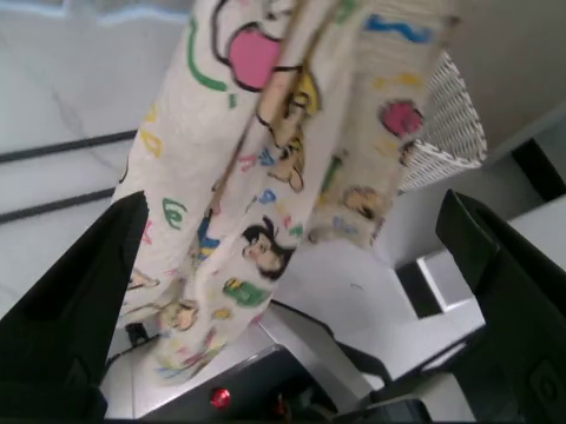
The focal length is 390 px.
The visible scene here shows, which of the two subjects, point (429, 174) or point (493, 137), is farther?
point (493, 137)

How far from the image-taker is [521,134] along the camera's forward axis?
125.2cm

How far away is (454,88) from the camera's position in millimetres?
762

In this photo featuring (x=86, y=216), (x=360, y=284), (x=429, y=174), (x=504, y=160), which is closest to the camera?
(x=429, y=174)

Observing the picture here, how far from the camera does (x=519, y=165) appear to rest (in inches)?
57.79

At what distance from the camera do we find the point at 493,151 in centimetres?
132.7

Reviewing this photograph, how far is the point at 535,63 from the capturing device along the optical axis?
3.851 ft

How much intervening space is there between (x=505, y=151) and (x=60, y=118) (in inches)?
53.13

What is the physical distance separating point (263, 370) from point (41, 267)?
508 millimetres

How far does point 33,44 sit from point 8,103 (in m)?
0.20

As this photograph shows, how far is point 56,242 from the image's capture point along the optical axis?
0.78 m

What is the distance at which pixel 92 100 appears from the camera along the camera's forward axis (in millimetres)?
958

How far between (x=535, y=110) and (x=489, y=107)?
13.8cm

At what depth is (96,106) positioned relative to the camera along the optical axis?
955mm

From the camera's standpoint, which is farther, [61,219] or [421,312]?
[421,312]

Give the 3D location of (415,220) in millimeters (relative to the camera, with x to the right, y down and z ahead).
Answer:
(402, 28, 1177)

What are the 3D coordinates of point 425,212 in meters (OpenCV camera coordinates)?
(0.440, 0.003, 1.205)

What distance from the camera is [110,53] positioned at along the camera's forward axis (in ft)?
3.41

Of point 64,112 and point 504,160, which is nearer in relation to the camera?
point 64,112

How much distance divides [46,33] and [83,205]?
1.724 ft

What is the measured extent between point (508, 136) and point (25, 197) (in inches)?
55.52

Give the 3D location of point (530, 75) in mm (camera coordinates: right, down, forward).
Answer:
(754, -416, 1195)

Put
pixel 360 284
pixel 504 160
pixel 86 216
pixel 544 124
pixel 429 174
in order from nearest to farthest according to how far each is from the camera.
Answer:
pixel 429 174 < pixel 86 216 < pixel 360 284 < pixel 544 124 < pixel 504 160
